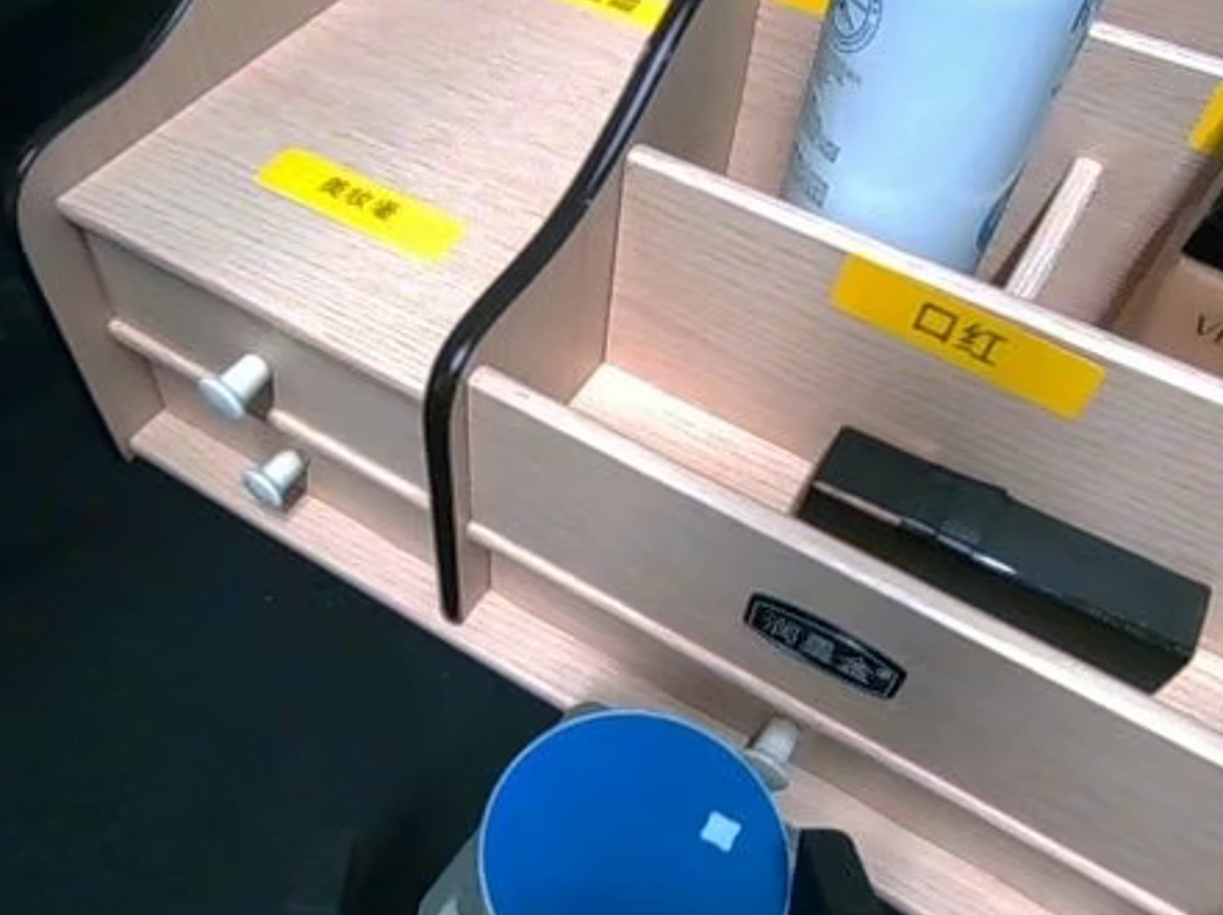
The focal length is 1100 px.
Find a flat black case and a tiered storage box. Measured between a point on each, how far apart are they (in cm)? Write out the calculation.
Flat black case: pixel (1005, 547), depth ≈ 21.2 cm
Tiered storage box: pixel (475, 103), depth ≈ 26.2 cm
Offset in the image plane ≈ 14.9 cm
Depth offset = 26.2 − 21.2 = 5.0 cm
Distance = √(offset in the image plane² + depth offset²) = √(14.9² + 5.0²) = 15.7 cm
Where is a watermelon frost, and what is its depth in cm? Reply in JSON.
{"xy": [633, 863], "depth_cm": 18.6}
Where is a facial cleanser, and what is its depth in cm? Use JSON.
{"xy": [966, 48], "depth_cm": 17.5}
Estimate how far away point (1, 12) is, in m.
0.43
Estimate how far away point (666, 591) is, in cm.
21.2
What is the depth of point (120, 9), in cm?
43.6
